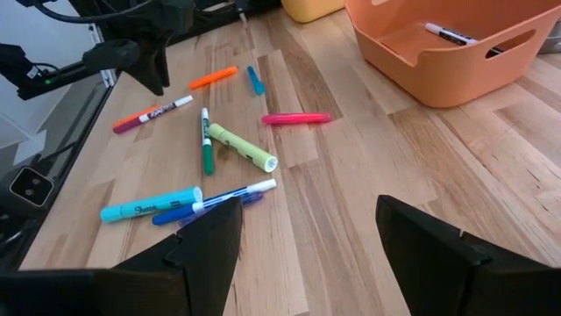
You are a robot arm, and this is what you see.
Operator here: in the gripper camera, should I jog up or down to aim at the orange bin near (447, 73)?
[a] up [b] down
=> a
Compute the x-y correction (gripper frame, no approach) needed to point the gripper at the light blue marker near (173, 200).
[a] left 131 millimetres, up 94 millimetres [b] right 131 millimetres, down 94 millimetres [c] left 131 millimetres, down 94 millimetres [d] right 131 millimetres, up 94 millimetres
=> c
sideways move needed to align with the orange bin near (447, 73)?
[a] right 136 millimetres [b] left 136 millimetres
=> a
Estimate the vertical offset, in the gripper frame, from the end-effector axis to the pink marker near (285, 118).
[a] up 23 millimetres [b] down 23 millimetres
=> b
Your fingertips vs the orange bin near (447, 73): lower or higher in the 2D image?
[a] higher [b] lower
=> b
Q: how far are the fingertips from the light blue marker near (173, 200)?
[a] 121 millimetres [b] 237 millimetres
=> b
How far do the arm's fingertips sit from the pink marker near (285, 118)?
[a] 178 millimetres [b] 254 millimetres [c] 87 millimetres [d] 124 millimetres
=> b
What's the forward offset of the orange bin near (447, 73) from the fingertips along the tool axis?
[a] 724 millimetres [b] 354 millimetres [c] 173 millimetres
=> c
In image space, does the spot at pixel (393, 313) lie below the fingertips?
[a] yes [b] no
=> a
